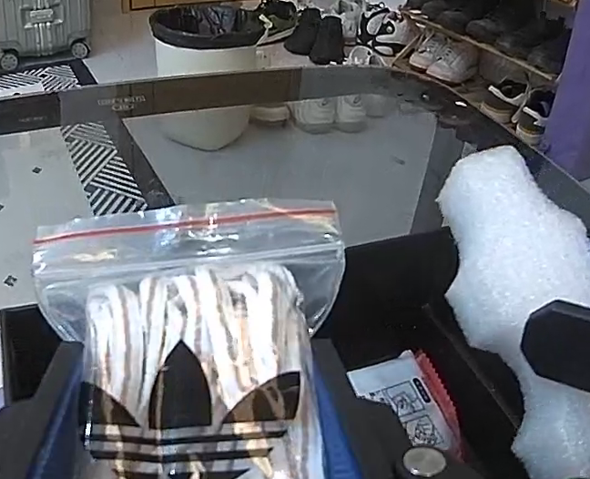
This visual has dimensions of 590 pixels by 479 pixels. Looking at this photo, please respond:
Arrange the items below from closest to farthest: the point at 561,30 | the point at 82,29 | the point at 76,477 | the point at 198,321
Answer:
the point at 76,477, the point at 198,321, the point at 561,30, the point at 82,29

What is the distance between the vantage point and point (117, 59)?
5.624 ft

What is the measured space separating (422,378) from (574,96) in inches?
52.82

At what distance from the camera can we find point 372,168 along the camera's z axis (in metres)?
0.437

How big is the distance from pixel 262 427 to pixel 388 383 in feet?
0.398

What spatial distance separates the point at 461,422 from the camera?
0.217m

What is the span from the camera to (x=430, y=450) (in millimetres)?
84

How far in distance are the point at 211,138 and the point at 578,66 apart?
118.6 cm

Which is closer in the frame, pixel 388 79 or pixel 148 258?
pixel 148 258

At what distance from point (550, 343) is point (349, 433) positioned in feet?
0.190

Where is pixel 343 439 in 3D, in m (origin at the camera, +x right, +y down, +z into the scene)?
(0.009, 0.033, 0.089)

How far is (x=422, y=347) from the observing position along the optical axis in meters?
0.241

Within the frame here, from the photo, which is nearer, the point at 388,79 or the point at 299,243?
the point at 299,243

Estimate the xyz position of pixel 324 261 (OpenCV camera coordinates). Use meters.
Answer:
(0.007, 0.005, 0.138)

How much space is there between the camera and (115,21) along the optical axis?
2.044 meters

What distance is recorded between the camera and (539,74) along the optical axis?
1383mm

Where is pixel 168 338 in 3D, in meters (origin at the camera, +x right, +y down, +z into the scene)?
(-0.026, 0.021, 0.112)

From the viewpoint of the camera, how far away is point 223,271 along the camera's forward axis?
0.128m

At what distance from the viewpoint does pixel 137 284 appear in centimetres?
12.2

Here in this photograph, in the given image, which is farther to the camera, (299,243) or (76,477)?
(299,243)

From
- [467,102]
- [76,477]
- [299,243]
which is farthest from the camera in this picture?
[467,102]

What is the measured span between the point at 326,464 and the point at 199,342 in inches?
1.42

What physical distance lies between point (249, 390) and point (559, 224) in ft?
0.303
